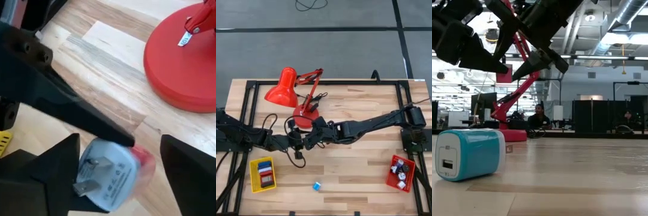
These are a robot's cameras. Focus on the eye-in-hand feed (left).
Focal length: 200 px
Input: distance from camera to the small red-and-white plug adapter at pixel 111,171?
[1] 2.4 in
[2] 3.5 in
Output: 2
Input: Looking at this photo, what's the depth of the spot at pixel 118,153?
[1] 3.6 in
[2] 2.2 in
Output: 1
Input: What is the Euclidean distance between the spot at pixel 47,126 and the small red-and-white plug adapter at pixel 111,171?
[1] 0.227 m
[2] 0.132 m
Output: 1
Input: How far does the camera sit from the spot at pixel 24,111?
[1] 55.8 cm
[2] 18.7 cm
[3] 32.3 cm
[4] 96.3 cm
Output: 3
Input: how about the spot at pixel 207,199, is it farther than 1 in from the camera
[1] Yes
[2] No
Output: 1
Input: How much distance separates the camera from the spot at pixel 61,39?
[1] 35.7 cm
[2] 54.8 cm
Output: 1
